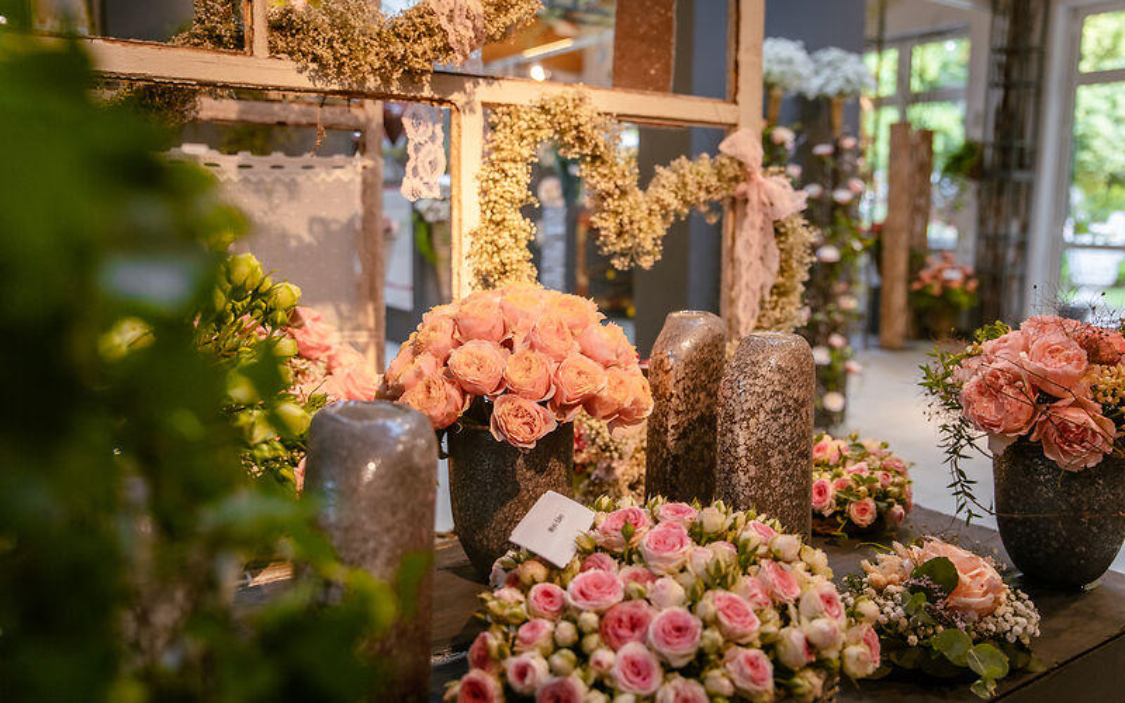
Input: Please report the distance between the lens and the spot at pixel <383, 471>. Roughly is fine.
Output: roughly 3 feet
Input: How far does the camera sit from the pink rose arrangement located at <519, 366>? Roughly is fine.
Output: roughly 4 feet
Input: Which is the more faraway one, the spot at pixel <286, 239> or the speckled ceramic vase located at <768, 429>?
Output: the spot at pixel <286, 239>
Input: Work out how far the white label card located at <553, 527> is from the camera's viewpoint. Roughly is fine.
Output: roughly 4 feet
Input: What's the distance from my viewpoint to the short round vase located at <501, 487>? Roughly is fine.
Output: roughly 4 feet
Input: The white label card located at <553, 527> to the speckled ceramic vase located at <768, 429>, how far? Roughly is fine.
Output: roughly 1 foot
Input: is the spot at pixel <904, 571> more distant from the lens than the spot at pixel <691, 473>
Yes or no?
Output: no
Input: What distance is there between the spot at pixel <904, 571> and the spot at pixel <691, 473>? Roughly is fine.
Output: roughly 1 foot
